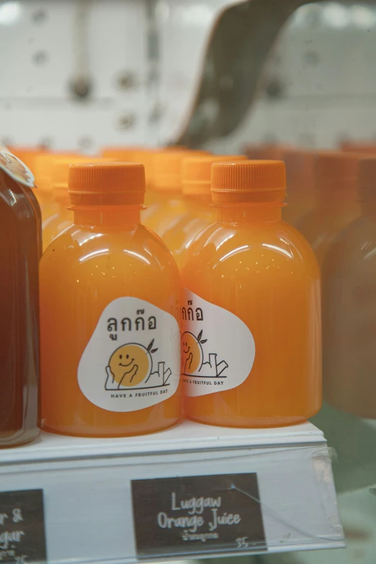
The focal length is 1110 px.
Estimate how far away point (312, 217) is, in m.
0.719
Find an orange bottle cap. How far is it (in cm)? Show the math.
Pixel: (106, 184)
Edge pixels: (68, 184), (144, 184)
Size in pixels = 144 - 68 = 76 px
Real size ≈ 3.9 cm
Distance from the camera = focal length * real size / size in pixels = 1110 * 3.9 / 76 = 57.0 cm
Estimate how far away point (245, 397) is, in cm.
57.9
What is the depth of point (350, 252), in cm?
64.5
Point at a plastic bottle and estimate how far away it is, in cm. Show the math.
Pixel: (109, 314)
Edge pixels: (107, 165), (112, 435)
Size in pixels = sqrt((112 - 107)^2 + (435 - 165)^2) = 270 px
Real size ≈ 13.7 cm
Distance from the camera = focal length * real size / size in pixels = 1110 * 13.7 / 270 = 56.3 cm
